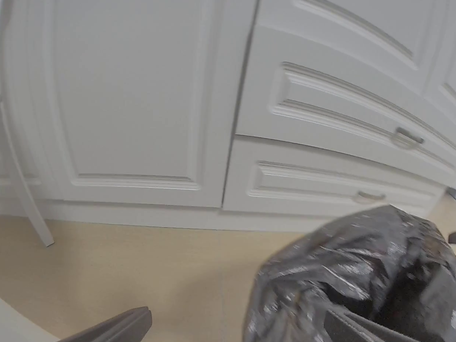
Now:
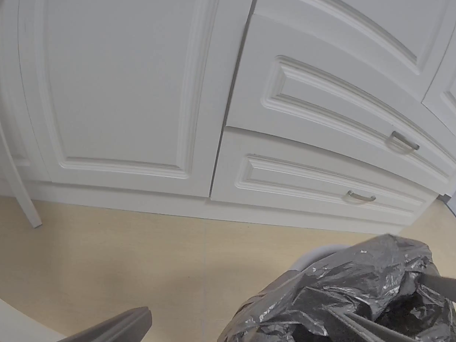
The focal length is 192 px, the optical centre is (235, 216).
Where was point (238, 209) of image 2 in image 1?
[251, 217]
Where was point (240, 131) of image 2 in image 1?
[250, 138]
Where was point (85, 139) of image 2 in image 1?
[97, 155]
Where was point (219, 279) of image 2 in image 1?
[237, 289]
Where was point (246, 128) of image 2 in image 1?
[255, 135]
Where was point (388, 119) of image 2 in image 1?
[391, 115]
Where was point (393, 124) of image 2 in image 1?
[396, 120]
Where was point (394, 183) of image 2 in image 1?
[402, 180]
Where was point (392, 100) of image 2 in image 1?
[393, 97]
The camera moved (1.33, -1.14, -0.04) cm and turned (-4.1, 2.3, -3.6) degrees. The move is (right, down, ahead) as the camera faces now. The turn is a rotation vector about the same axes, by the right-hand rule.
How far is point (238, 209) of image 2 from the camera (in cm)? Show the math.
Match in image 1: (251, 217)
Lens distortion: small
Corrected for the turn = (251, 217) rotated by (4.1, -2.3, 3.6) degrees = (244, 204)
Parallax in x = 244 - 238 = 6 px, too small to triangulate
Depth ≈ 48.9 cm
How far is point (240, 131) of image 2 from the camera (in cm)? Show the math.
Match in image 1: (250, 138)
Lens distortion: too large to triangulate
Depth ≈ 32.7 cm
